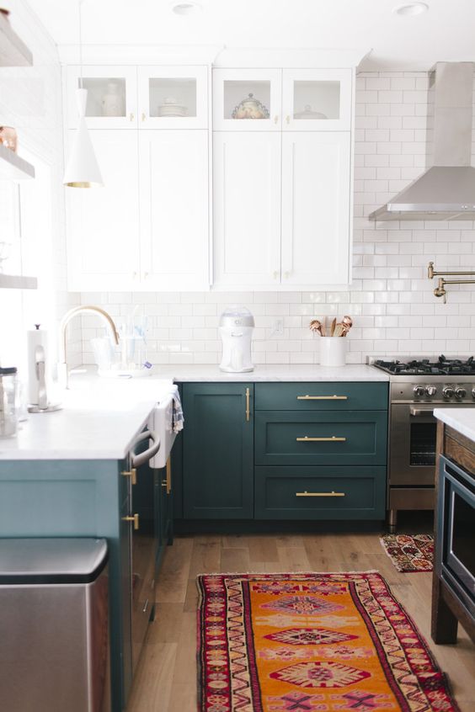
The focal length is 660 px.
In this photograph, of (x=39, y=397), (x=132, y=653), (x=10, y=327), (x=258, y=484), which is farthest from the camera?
(x=258, y=484)

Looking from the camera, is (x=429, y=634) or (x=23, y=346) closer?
(x=429, y=634)

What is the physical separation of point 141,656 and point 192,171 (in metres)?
2.62

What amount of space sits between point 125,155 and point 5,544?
260cm

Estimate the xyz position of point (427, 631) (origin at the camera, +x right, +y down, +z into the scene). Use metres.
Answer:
(0.79, 1.15, 2.73)

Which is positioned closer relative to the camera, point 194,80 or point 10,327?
point 10,327

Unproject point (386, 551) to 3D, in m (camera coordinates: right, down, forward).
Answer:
(0.82, 1.07, 3.59)

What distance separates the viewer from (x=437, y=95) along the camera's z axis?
4.08 m

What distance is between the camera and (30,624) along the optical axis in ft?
5.66

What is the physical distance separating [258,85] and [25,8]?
1.36 metres

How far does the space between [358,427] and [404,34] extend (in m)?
2.20

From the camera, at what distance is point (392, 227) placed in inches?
170

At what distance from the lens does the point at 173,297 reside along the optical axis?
430 centimetres

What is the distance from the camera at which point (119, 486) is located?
1.95 m

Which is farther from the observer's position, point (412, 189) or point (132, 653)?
point (412, 189)

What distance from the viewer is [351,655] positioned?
2.56 metres

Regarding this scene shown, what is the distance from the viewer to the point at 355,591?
309 cm

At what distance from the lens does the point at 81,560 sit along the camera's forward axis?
1.79 meters

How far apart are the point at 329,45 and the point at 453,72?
0.85 meters

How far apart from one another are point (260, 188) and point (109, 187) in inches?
35.3

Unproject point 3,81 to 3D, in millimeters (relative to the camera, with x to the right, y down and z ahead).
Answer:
(-1016, -1195, 2852)

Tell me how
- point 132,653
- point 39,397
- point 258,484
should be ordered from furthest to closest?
1. point 258,484
2. point 39,397
3. point 132,653

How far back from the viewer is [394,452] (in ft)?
12.3
